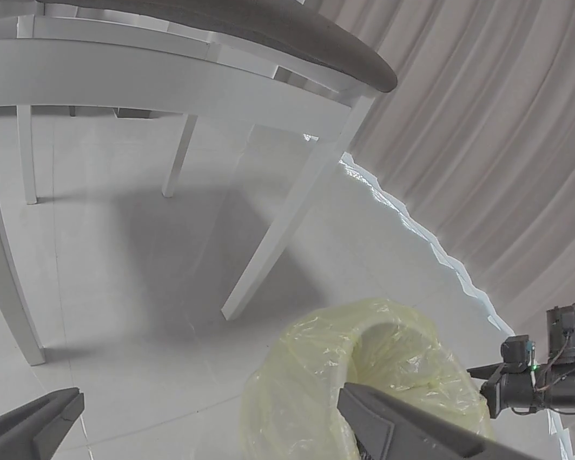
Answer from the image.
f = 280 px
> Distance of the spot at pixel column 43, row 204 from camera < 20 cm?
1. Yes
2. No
2. No
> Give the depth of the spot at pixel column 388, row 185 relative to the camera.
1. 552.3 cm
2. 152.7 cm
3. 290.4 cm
2. 152.7 cm
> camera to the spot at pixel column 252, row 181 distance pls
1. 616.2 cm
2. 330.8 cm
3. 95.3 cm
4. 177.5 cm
3. 95.3 cm
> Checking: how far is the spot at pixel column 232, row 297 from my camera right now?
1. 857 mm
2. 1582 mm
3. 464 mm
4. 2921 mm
3. 464 mm
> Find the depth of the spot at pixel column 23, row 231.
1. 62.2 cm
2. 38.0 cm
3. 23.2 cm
2. 38.0 cm
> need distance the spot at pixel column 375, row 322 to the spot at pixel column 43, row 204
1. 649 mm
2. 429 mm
1. 649 mm
